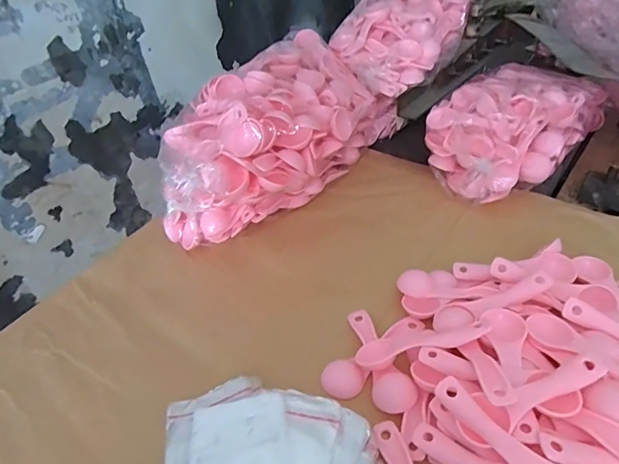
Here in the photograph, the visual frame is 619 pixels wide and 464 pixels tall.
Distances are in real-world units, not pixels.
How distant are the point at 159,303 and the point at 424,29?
530 mm

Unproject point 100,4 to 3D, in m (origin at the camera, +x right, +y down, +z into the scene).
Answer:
(-0.441, -0.480, 0.931)

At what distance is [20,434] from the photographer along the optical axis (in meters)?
0.387

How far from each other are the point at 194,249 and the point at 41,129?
2.000 feet

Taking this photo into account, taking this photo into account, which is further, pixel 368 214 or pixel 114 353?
pixel 368 214

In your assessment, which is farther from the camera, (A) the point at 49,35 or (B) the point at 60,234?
(B) the point at 60,234

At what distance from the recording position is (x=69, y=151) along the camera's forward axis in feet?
3.162

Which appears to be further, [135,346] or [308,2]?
[308,2]

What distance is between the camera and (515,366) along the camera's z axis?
0.338m

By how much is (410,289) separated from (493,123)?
0.234 metres

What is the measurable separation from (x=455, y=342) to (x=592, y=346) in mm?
104

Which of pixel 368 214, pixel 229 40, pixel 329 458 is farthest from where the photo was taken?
pixel 229 40

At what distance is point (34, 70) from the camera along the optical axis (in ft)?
2.868

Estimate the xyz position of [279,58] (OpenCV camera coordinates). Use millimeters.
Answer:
(-41, -236, 603)

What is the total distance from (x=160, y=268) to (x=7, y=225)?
609mm

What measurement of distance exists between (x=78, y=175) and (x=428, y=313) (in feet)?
2.888

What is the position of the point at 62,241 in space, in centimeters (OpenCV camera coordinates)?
(-56.7, 2.2, 101.1)

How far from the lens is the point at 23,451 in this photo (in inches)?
14.76

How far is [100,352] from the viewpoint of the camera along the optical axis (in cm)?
43.3

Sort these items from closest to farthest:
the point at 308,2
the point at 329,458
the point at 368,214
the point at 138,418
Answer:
the point at 329,458
the point at 138,418
the point at 368,214
the point at 308,2

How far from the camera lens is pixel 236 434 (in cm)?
33.8

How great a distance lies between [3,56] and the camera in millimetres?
834

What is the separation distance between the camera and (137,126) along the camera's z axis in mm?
1064
